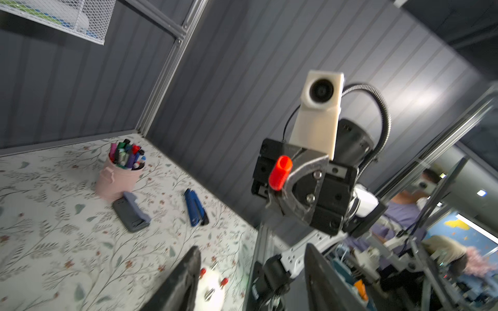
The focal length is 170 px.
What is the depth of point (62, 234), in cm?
38.2
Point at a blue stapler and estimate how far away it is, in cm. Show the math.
Location: (198, 215)
Endpoints: (192, 190), (199, 221)
Span in pixels = sqrt((199 - 192)^2 + (221 - 190)^2) = 32 px
True span: about 12.3 cm
Distance from the camera = focal length * true span / span in pixels = 170 * 12.3 / 32 = 65.3 cm
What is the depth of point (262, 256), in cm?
70.6
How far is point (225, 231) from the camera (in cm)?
68.5
